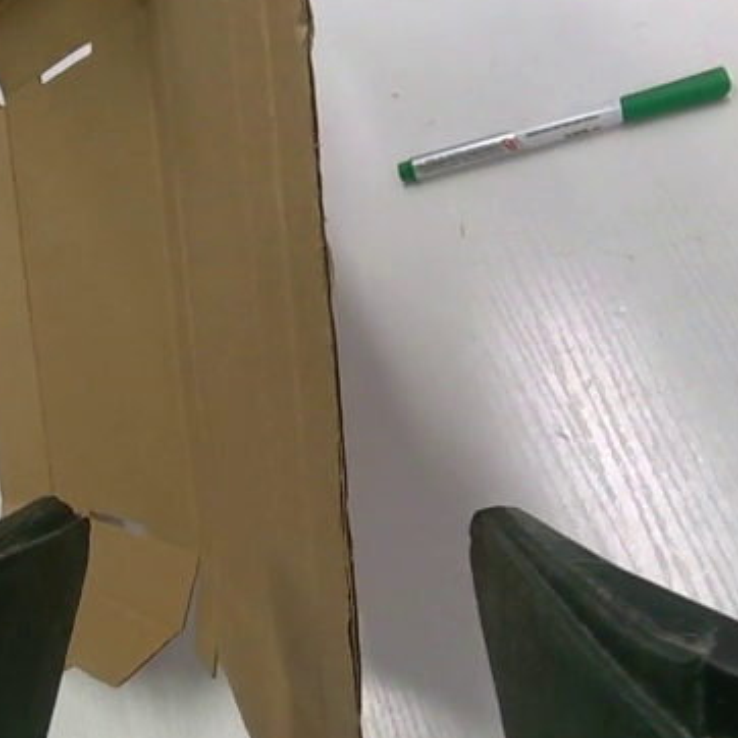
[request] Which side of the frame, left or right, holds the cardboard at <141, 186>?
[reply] left
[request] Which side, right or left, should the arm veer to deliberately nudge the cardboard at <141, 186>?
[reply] left
